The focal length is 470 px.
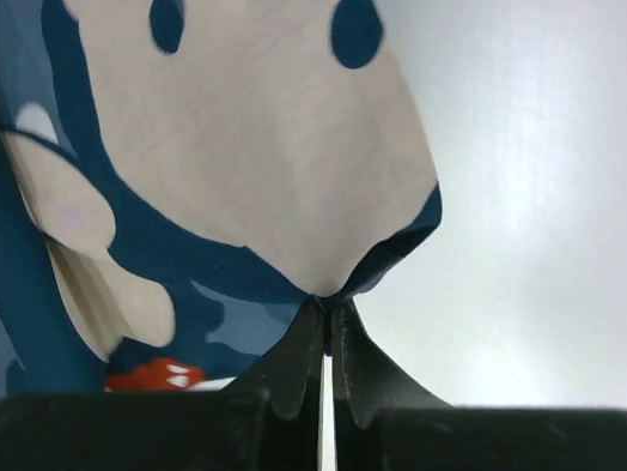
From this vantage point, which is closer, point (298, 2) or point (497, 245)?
point (298, 2)

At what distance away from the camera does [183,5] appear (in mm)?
161

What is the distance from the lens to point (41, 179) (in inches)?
7.72

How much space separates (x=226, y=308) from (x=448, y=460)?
0.180 meters

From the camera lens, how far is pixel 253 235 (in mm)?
186

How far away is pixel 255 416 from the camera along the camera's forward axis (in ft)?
0.122

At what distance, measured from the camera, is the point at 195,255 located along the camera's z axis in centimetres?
19.6

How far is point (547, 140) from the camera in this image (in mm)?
197

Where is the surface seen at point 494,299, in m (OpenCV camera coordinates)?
(0.090, 0.032, 0.230)

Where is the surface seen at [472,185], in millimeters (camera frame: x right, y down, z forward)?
(70, -22, 203)

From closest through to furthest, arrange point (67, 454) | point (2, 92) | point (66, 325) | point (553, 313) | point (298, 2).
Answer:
point (67, 454) < point (298, 2) < point (2, 92) < point (66, 325) < point (553, 313)

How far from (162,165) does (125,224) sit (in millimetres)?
33

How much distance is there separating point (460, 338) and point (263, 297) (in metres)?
0.111

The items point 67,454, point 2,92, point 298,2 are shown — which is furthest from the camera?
point 2,92

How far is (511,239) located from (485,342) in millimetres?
61

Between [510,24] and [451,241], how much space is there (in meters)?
0.092

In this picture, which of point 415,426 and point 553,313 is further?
point 553,313

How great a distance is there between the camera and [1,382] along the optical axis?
0.230 meters

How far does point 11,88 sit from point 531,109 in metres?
0.207

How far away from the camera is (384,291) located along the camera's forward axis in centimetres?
22.7

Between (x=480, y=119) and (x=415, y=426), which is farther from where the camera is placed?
(x=480, y=119)

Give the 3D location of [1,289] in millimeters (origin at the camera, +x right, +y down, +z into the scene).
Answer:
(-129, 22, 195)

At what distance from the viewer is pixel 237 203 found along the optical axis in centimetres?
18.2
